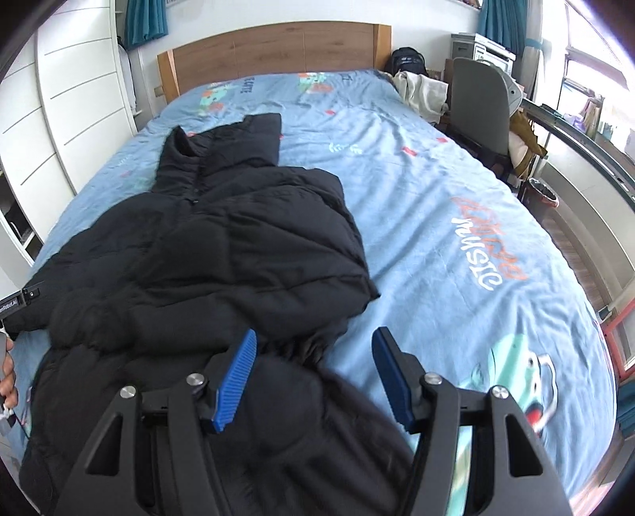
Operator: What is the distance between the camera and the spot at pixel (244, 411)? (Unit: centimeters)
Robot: Roughly 14.3 cm.
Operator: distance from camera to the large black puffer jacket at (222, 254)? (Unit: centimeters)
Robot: Roughly 21.6 cm.
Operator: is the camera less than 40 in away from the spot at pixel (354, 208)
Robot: Yes.
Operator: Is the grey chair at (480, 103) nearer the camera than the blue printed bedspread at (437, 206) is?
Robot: No.
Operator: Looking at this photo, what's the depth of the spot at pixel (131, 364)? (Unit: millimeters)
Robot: Roughly 165 mm.
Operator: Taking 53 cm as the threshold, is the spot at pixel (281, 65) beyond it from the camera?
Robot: Yes.
